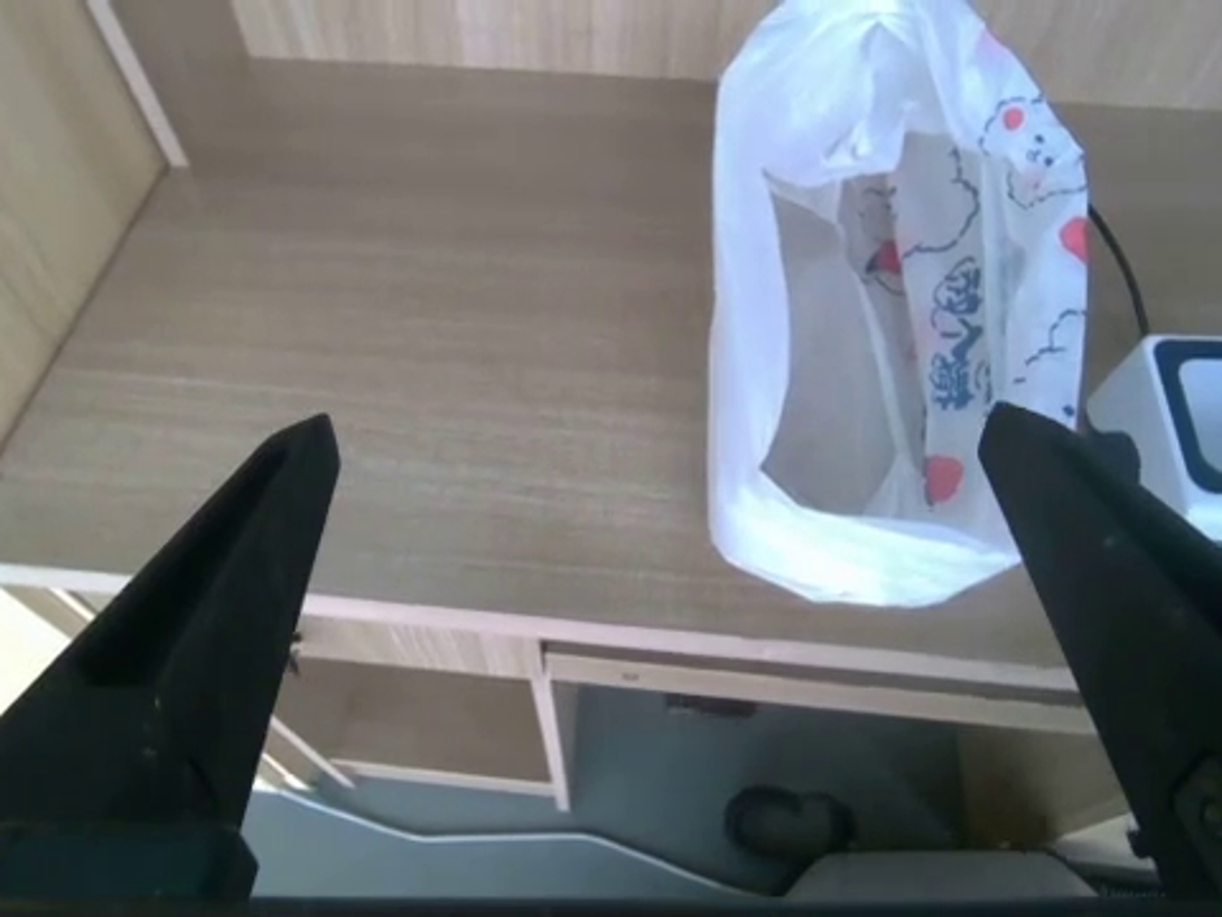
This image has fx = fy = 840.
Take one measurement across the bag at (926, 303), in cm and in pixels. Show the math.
Physical size ≈ 17.7 cm
Endpoints: (716, 303), (1083, 303)
Size in the image = 1083 - 716 = 367 px
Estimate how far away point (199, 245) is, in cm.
56.9
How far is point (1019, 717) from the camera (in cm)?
52.2
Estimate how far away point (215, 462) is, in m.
0.47
